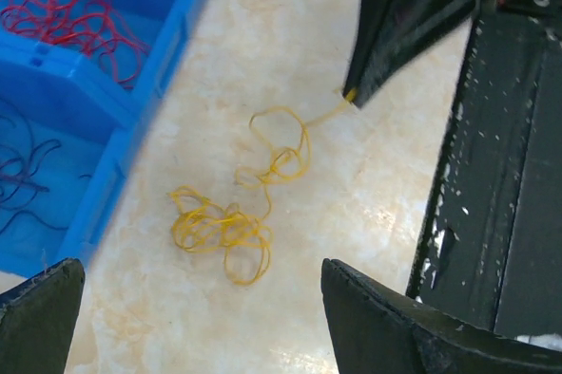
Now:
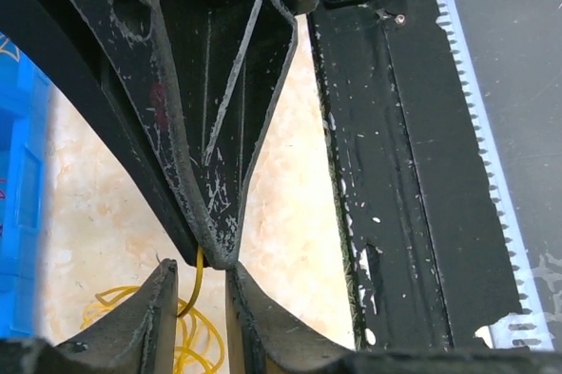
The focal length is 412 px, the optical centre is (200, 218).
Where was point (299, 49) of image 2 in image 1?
[457, 36]
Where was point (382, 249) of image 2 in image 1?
[460, 237]
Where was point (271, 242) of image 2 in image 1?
[362, 191]
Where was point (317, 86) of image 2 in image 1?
[458, 76]
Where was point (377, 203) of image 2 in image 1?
[471, 197]
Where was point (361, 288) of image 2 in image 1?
[427, 261]
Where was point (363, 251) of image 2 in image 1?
[442, 231]
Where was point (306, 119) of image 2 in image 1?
[436, 100]
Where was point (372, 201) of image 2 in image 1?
[467, 193]
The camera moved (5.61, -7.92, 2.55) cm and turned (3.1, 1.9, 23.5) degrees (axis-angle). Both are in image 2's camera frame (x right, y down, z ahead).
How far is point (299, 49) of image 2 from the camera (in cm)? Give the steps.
Match in image 1: (457, 36)
Lens distortion: small
Without the rotation = (457, 36) rotated by (-3.1, -1.9, -23.5) degrees = (347, -16)
Shift in y = -16 − 49 = -65 px
Pixels from centre = -16 − 218 = -234 px
Depth = (focal length × move down − pixels from centre × move ahead) ÷ shift = (412 × (-7.92) − (-234) × 2.55) ÷ (-65) = (-3263.04 − (-596.7)) ÷ (-65) = -2666.34 ÷ (-65) = 41.0 cm
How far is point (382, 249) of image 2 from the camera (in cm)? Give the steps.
Match in image 1: (460, 237)
Lens distortion: small
Without the rotation = (460, 237) rotated by (-3.1, -1.9, -23.5) degrees = (432, 158)
Shift in y = 158 − 249 = -91 px
Pixels from centre = 158 − 218 = -60 px
Depth = (focal length × move down − pixels from centre × move ahead) ÷ shift = (412 × (-7.92) − (-60) × 2.55) ÷ (-91) = (-3263.04 − (-153)) ÷ (-91) = -3110.04 ÷ (-91) = 34.2 cm
